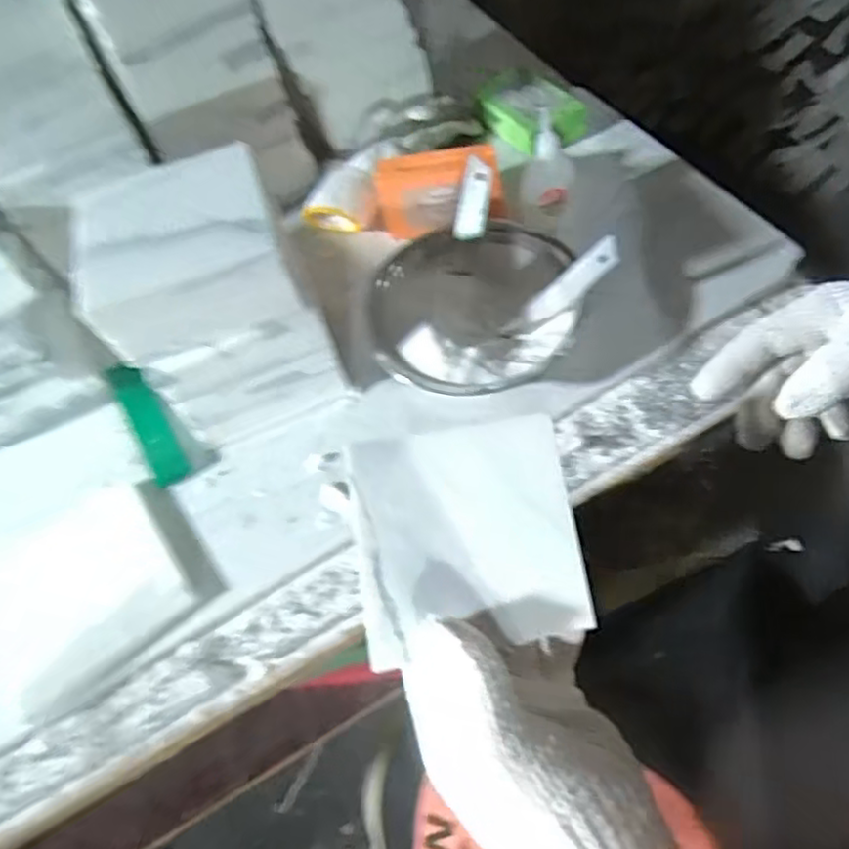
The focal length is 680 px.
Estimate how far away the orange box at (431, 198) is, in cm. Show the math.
Edges: (375, 202), (500, 182)
Real span ≈ 10.0 cm
Span in pixels = √((500 − 375)² + (202 − 182)²) = 127 px
Distance from the camera = focal length × real span / span in pixels = 680 × 10.0 / 127 = 53.5 cm
